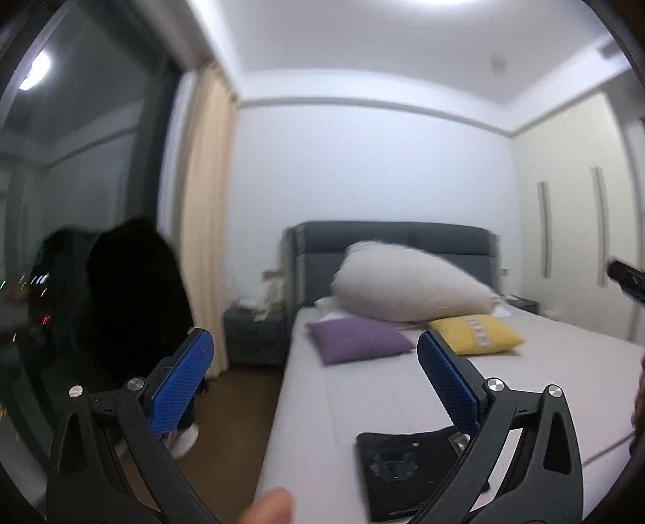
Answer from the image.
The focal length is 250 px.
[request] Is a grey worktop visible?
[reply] no
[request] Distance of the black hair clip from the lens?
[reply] no black hair clip visible
[request] Compare the depth of the purple cushion and pixel 237,256. Which is farther?
[reply] pixel 237,256
[request] Distance of the curtain from camera < 0.95 metres?
[reply] no
[request] Depth reading at the large white pillow?
[reply] 1.36 metres
[request] Do you have the white bed in sight?
[reply] yes
